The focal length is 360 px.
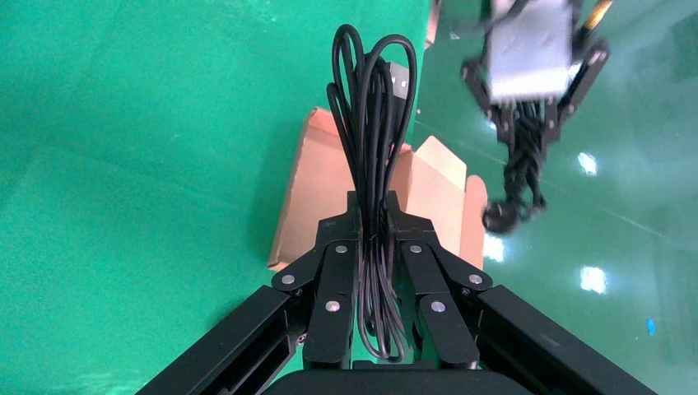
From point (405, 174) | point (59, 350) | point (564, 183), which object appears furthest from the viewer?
point (564, 183)

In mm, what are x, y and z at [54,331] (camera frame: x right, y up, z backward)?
(-319, -140, -383)

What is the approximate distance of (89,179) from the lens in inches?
16.74

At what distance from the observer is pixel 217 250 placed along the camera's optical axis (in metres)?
0.475

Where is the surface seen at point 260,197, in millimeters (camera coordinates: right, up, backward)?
(-130, 6, -516)

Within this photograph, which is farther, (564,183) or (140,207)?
(564,183)

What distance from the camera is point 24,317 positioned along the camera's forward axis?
1.227 feet

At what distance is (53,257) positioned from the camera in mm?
395

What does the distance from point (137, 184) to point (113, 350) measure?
195 millimetres

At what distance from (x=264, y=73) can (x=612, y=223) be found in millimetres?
1721

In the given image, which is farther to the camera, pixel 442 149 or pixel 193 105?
pixel 442 149

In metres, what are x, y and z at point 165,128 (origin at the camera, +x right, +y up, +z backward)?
(-0.248, 0.097, -0.476)

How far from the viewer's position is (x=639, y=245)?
1.681 m

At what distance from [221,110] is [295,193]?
15.9 centimetres

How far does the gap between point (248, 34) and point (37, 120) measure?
304 mm

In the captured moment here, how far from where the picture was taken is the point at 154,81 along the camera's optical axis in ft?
1.588

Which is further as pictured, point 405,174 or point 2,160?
point 405,174

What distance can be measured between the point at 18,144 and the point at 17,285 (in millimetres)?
158

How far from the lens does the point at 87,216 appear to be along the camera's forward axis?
1.368 feet

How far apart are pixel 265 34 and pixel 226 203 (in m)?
0.285

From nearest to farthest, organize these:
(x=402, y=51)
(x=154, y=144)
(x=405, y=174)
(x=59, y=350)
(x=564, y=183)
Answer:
(x=59, y=350), (x=154, y=144), (x=405, y=174), (x=402, y=51), (x=564, y=183)

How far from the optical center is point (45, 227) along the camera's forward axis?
0.397 metres

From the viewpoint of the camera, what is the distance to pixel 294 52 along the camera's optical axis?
0.592 m
